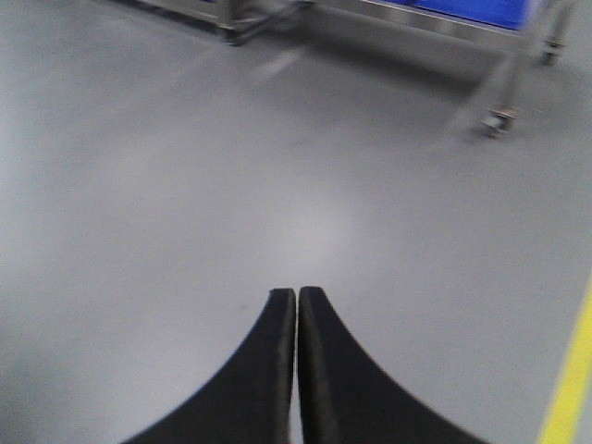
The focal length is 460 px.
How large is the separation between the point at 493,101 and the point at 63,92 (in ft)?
6.418

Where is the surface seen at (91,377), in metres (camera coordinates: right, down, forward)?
(-0.506, 0.424, 1.140)

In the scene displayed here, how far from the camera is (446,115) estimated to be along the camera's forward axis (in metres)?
1.963

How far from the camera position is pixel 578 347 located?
1170mm

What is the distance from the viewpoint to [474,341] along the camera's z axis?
1.186 m

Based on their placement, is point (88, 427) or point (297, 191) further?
point (297, 191)

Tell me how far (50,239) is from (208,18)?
1.559 m

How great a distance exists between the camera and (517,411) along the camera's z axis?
3.479ft

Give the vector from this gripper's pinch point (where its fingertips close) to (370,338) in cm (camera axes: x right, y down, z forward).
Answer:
(19.5, 31.3, 107.7)

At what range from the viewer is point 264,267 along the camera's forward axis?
1.371 meters

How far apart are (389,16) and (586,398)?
4.783ft

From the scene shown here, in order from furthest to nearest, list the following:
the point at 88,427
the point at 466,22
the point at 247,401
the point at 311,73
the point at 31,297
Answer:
the point at 311,73 > the point at 466,22 > the point at 31,297 > the point at 88,427 > the point at 247,401

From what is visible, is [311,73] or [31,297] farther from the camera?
[311,73]

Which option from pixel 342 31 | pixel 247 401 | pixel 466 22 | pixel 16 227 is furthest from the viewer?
pixel 342 31

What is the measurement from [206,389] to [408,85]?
7.320 ft

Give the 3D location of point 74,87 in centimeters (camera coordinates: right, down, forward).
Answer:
(-104.2, -56.4, 216.7)

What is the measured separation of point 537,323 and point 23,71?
2463 millimetres

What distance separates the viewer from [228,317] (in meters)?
1.253

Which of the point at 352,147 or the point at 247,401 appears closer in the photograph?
the point at 247,401

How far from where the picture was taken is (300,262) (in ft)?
4.544

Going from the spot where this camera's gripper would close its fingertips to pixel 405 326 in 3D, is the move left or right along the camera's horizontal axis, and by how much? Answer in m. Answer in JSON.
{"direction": "right", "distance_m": 0.293}

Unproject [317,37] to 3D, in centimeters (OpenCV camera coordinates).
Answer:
(12.2, -94.5, 255.0)

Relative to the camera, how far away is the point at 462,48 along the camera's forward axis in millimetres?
2429

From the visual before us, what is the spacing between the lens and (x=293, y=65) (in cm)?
231.7

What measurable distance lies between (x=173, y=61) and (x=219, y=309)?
1553 mm

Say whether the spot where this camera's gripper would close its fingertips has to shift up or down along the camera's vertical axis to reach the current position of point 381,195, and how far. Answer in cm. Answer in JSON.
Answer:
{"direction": "up", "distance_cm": 7.0}

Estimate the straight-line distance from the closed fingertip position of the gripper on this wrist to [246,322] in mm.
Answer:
1163
